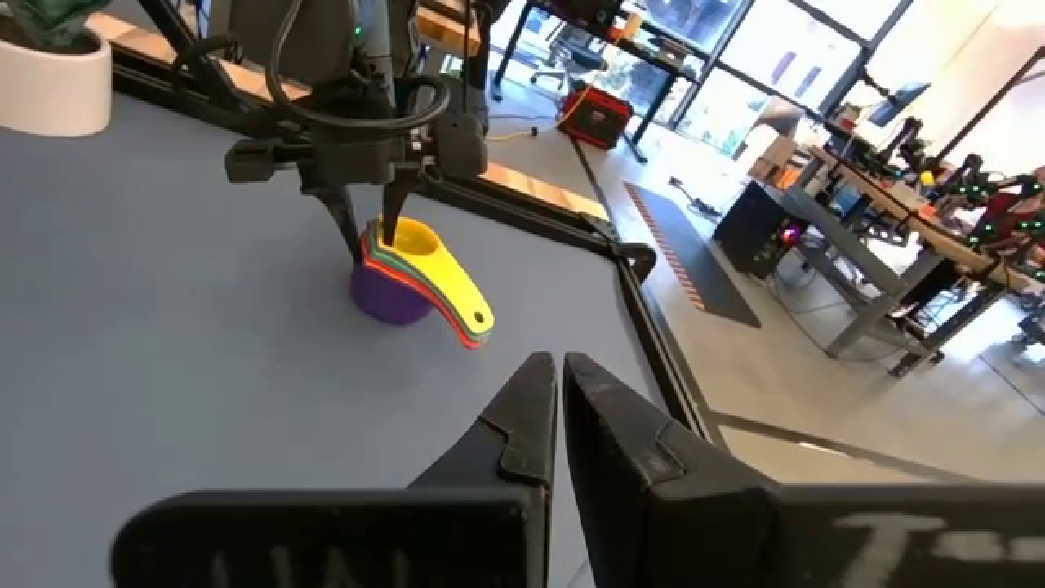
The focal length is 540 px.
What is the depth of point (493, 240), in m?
0.649
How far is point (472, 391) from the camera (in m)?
0.439
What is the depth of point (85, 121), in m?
0.472
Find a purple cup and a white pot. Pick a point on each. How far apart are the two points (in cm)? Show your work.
Purple cup: at (389, 301), depth ~ 45.0 cm
White pot: at (56, 87), depth ~ 43.8 cm
Gap across the image ~ 32.6 cm
Depth gap = 45.0 - 43.8 = 1.2 cm
Total distance = sqrt(gap across the image**2 + depth gap**2) = sqrt(32.6**2 + 1.2**2) = 32.6 cm
